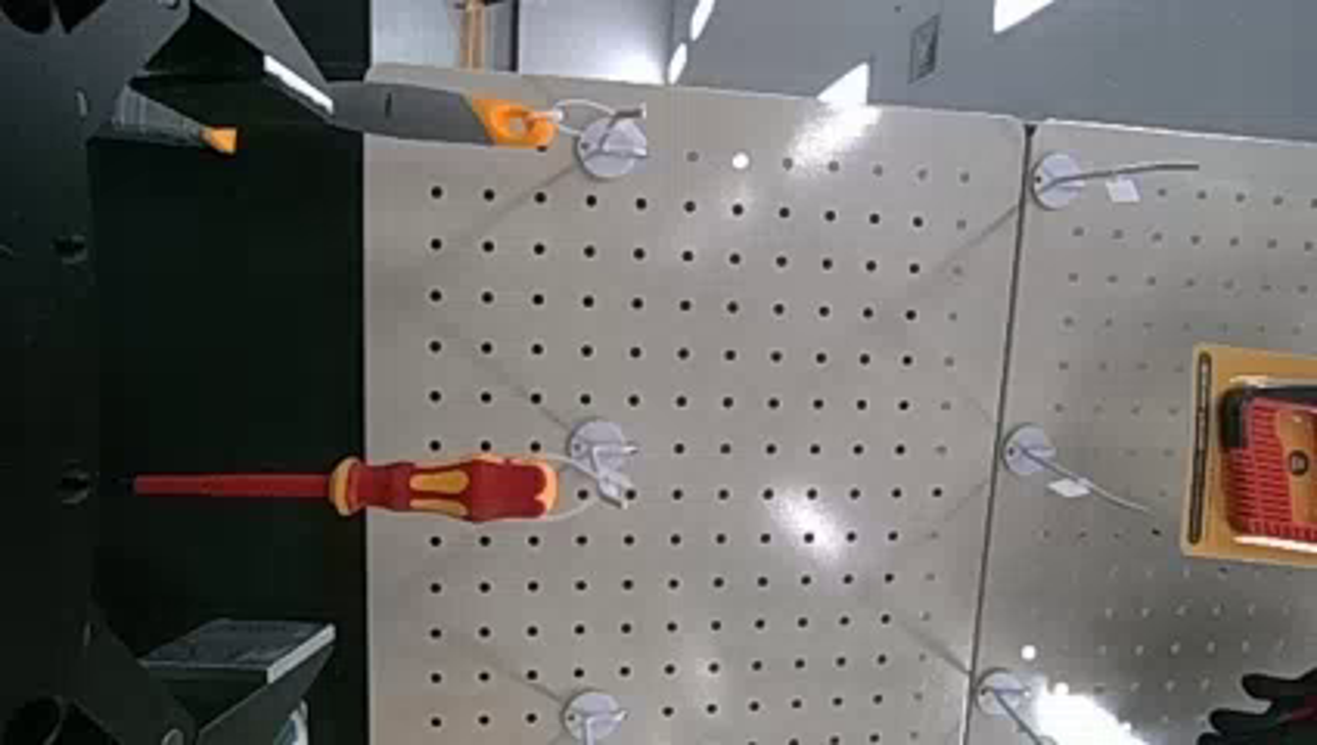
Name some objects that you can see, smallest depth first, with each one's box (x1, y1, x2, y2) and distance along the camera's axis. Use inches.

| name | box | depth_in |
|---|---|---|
| orange handled saw | [329, 81, 559, 149] | 11.3 |
| red screwdriver | [134, 453, 559, 522] | 12.2 |
| red tool in package | [1221, 379, 1317, 553] | 14.9 |
| metal pegboard hook | [540, 99, 649, 180] | 15.1 |
| metal pegboard hook | [568, 419, 640, 509] | 15.8 |
| metal pegboard hook | [1031, 152, 1202, 211] | 16.7 |
| metal pegboard hook | [1000, 425, 1149, 512] | 17.6 |
| metal pegboard hook | [975, 670, 1056, 745] | 18.3 |

